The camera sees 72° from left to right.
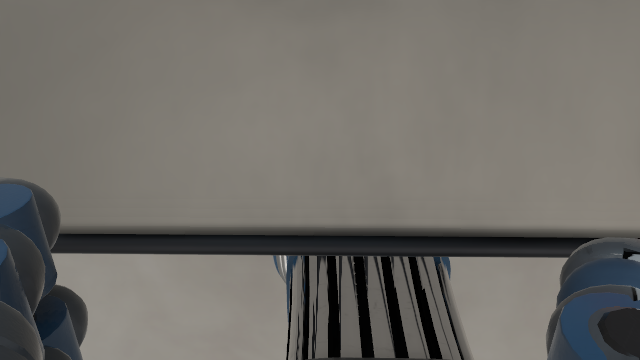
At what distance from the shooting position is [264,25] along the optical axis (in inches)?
12.86

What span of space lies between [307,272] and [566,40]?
57.2 cm

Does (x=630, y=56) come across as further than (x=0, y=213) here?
Yes

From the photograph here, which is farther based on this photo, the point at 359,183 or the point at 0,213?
the point at 359,183

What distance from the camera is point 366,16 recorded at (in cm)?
32.3

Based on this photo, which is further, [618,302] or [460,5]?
[460,5]

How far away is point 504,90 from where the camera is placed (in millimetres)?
343

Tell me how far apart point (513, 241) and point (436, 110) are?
150 mm

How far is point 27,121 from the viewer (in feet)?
1.184

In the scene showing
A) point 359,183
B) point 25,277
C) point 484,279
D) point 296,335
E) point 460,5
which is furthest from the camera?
point 484,279

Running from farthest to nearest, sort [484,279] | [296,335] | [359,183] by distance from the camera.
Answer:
[484,279] > [296,335] > [359,183]

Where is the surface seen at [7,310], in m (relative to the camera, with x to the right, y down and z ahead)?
(-0.046, 0.019, 0.064)

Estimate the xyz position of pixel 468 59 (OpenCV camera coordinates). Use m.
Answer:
(0.113, -0.092, 0.334)

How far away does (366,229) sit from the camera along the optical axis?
39.9 cm

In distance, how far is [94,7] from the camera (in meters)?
0.324

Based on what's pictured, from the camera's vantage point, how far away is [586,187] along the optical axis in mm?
375

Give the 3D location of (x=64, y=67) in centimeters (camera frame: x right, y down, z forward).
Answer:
(-19.9, -8.8, 34.2)

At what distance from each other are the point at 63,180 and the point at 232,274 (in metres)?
1.120

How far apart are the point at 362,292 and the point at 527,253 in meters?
0.348

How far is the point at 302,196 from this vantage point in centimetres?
38.4

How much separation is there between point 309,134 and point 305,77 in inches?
1.83

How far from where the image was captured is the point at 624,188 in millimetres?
375

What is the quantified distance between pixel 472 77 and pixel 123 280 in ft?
4.715
